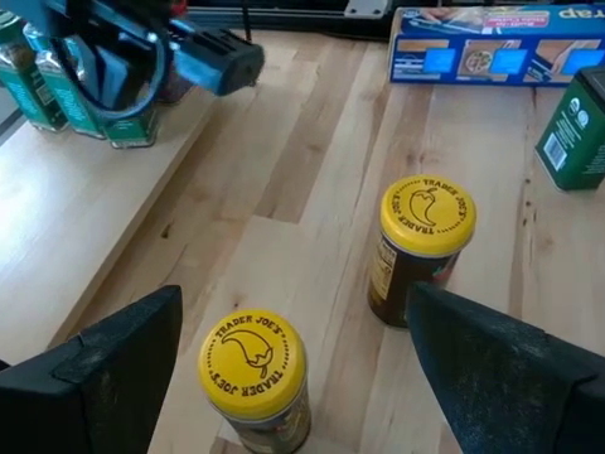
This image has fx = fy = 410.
Horizontally in the image, which side of the green tin @ (600, 117) is the gripper on? Left
Centring the round yellow-lidded jar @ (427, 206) horizontally in the frame: does it need to travel right or left? Left
in the photo, does the round yellow-lidded jar have to go down or up to get to the green tin @ (600, 117)? Up
